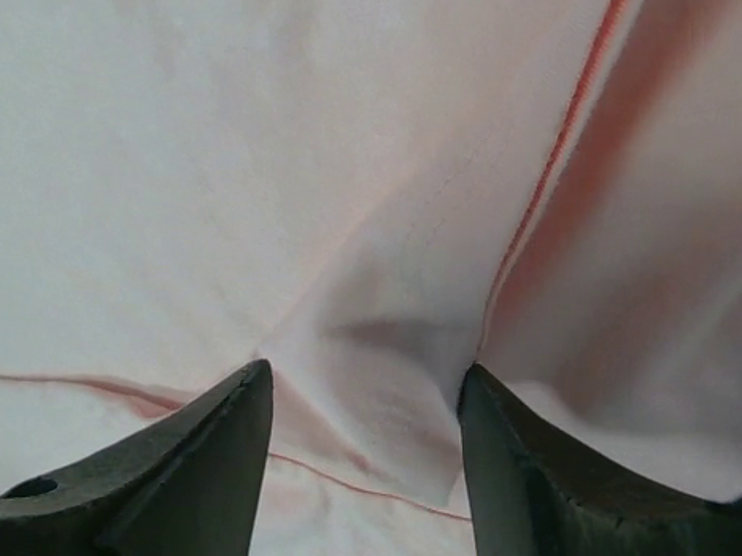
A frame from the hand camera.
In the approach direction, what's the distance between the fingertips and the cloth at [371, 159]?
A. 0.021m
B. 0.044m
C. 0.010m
B
